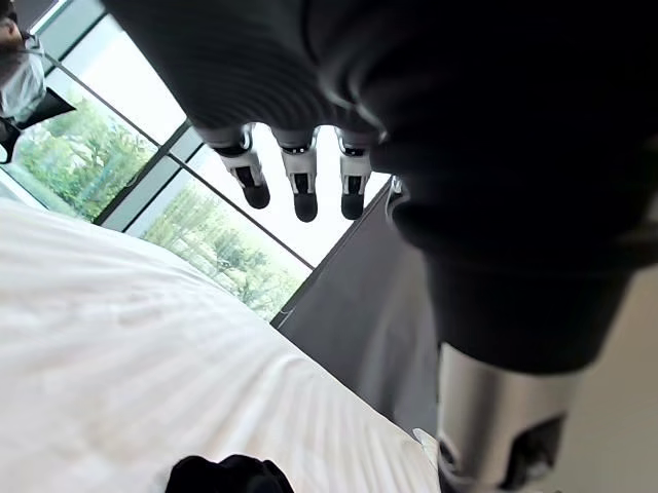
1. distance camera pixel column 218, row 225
~223.5 cm
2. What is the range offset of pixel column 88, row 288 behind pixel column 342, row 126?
~33.6 cm
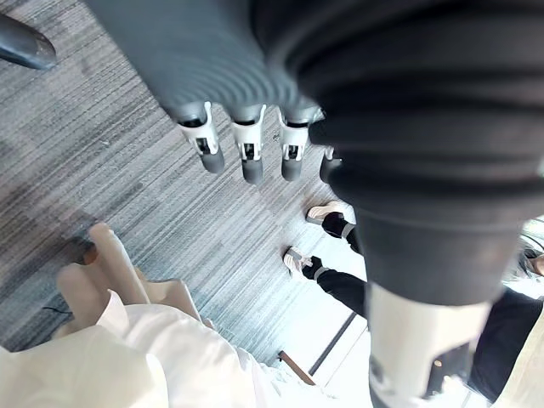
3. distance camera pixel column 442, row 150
~5.0 cm
